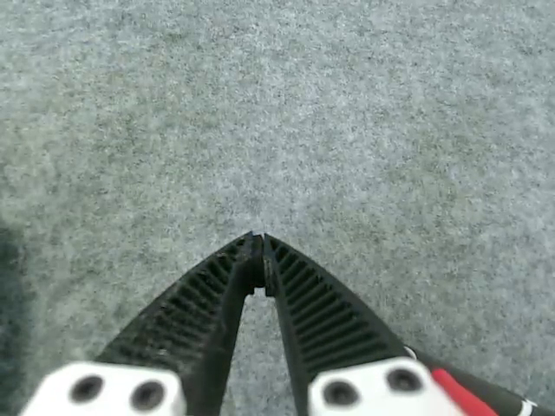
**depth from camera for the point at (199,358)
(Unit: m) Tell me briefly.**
0.084 m, roughly.

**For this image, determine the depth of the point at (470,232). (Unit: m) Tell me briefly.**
It's 0.186 m away.

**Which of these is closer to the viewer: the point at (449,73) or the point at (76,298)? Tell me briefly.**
Closer: the point at (76,298)

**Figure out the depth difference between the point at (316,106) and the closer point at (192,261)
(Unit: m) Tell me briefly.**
Close to 0.031 m.

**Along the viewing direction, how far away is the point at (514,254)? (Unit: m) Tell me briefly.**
It's 0.184 m away.

